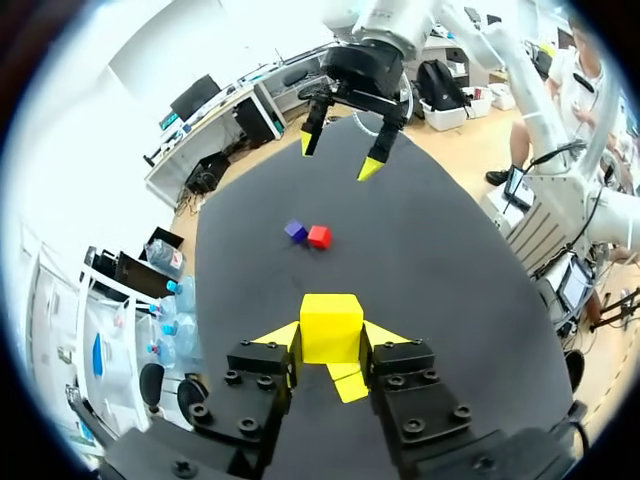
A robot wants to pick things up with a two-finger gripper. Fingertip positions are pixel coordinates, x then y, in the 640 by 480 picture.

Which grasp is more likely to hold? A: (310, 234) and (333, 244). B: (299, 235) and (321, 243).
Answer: A

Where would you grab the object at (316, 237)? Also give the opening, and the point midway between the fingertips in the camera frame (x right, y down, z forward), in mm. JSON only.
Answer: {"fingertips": [[307, 256], [338, 226]], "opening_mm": 84, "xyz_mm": [-12, -6, 405]}

